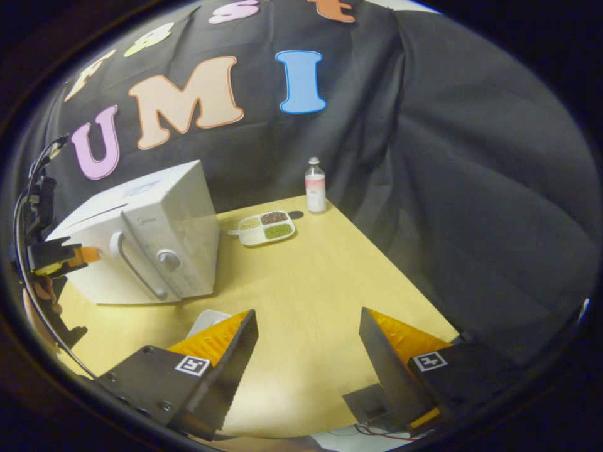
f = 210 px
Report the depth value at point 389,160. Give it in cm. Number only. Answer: 78.7
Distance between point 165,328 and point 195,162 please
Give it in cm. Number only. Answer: 45.1
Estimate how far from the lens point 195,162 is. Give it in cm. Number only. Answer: 44.9
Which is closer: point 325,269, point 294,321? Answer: point 294,321
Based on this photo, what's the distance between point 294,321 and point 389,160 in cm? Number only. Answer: 80.9
